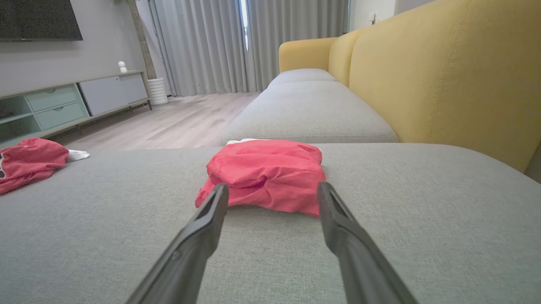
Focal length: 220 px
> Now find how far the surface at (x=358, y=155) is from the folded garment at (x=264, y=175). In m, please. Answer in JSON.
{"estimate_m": 0.231}
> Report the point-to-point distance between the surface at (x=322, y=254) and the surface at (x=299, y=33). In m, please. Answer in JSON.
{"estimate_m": 3.693}
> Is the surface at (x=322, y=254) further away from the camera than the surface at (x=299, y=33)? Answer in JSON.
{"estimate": false}
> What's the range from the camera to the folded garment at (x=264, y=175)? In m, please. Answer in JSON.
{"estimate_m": 0.238}
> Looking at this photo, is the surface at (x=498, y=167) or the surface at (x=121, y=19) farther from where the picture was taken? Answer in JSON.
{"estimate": "surface at (x=121, y=19)"}
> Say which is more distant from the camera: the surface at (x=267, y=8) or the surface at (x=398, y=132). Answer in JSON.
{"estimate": "surface at (x=267, y=8)"}
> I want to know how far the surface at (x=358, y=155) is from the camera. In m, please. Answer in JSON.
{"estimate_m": 0.397}
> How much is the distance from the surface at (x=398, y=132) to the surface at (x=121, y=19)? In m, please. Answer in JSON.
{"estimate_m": 3.687}
